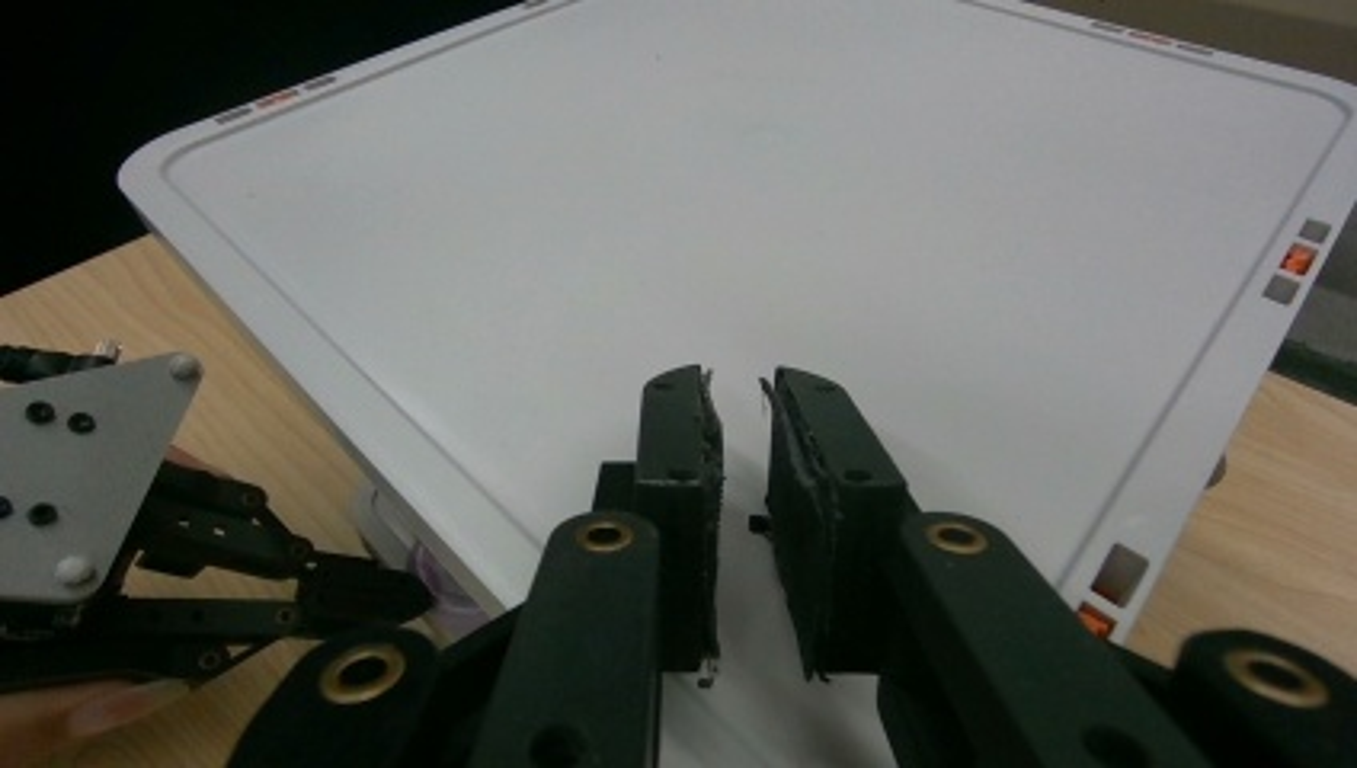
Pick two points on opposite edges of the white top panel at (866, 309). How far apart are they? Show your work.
Actual size ≈ 21.8 cm
Endpoints: (197, 272), (1281, 333)
Size in the image = sqrt((1281 - 197)^2 + (333 - 272)^2) = 1086 px
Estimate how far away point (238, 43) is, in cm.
62.6
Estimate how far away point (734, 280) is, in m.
0.137
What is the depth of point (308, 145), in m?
0.187
